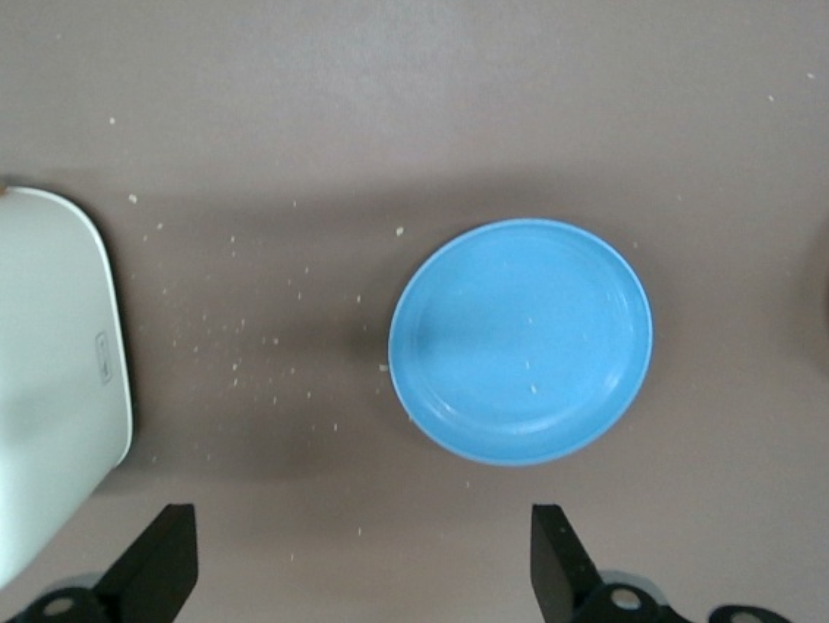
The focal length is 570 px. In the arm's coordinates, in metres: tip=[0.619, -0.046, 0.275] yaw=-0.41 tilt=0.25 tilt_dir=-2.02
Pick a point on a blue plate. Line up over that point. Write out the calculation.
Blue plate: pixel (522, 334)
Going straight down, the gripper lands at: (389, 259)
Gap right in the image ≈ 0.101 m
Gap up in the image ≈ -0.062 m
Image right, in the arm's axes = (cos(yaw), sin(yaw)) = (cos(-0.41), sin(-0.41)) = (0.917, -0.399)
Image up, in the arm's axes = (-sin(yaw), cos(yaw)) = (0.399, 0.917)
Move = gap right · image right + gap up · image up = 0.101 · (0.917, -0.399) + (-0.062) · (0.399, 0.917) = (0.068, -0.097) m
Target = tip + move = (0.619, -0.046) + (0.068, -0.097) = (0.687, -0.143) m
Length of the move = √(0.068² + (-0.097)²) = 0.118 m
Lined up to begin with (within 0.02 m)? 0.118 ≥ 0.02, so no
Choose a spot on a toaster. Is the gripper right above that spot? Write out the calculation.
Toaster: pixel (31, 419)
Going straight down, the gripper lands at: (389, 259)
Gap right in the image ≈ -0.207 m
Gap up in the image ≈ -0.055 m
Image right, in the arm's axes = (cos(yaw), sin(yaw)) = (cos(-0.41), sin(-0.41)) = (0.917, -0.399)
Image up, in the arm's axes = (-sin(yaw), cos(yaw)) = (0.399, 0.917)
Move = gap right · image right + gap up · image up = -0.207 · (0.917, -0.399) + (-0.055) · (0.399, 0.917) = (-0.212, 0.032) m
Target = tip + move = (0.619, -0.046) + (-0.212, 0.032) = (0.407, -0.014) m
Length of the move = √((-0.212)² + 0.032²) = 0.214 m
Lined up (within 0.02 m)? 0.214 ≥ 0.02, so no
